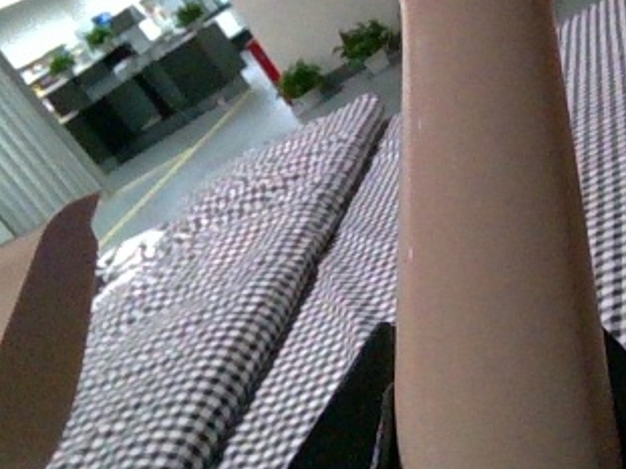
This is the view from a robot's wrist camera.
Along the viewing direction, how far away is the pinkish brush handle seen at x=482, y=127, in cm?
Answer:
It's 9 cm away.
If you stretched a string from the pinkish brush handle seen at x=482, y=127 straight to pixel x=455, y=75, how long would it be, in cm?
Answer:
It comes to 1 cm.
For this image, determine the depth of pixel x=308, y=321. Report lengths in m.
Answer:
Roughly 1.17 m.
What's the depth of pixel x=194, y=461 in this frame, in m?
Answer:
0.97 m or so.
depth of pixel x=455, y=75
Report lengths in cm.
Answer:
10 cm, roughly.
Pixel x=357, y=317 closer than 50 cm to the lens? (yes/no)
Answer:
No.
